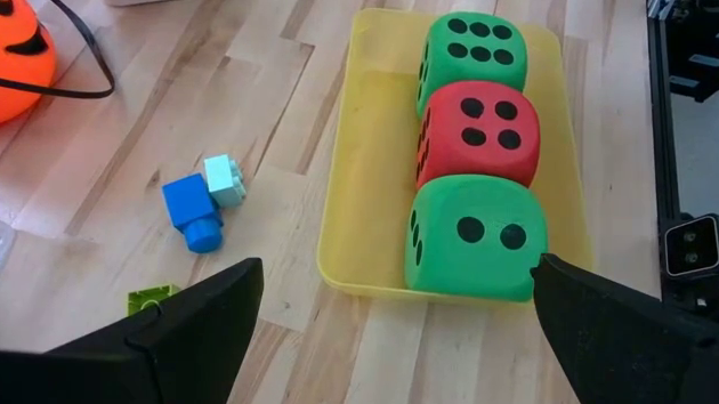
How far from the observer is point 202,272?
0.981 ft

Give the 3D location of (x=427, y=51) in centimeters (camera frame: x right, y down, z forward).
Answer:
(6.1, -13.4, 33.1)

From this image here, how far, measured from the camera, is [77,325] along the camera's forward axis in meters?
0.279

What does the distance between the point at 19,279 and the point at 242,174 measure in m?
0.190

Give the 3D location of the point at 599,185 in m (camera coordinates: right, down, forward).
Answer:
(0.227, -0.016, 0.346)

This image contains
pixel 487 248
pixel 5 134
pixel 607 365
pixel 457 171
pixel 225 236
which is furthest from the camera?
pixel 5 134

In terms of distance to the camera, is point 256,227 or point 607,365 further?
point 256,227

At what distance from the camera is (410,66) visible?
387 millimetres

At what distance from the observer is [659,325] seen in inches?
2.52

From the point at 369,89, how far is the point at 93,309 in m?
0.310

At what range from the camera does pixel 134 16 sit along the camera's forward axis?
415 mm

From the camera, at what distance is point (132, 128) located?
353 mm

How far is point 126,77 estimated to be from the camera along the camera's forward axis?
14.90 inches

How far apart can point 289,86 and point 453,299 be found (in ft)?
0.877

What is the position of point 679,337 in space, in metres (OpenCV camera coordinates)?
(0.053, 0.022, 0.060)

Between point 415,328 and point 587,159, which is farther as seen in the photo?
point 587,159

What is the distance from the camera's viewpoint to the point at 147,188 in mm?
328

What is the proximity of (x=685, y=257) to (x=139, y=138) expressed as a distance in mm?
483

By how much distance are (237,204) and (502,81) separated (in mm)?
242

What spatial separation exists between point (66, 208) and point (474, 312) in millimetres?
355

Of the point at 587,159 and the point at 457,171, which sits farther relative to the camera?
the point at 587,159

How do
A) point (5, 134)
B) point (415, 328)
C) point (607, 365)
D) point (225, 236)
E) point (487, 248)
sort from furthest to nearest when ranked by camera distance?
point (5, 134), point (225, 236), point (415, 328), point (487, 248), point (607, 365)

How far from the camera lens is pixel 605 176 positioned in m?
0.351
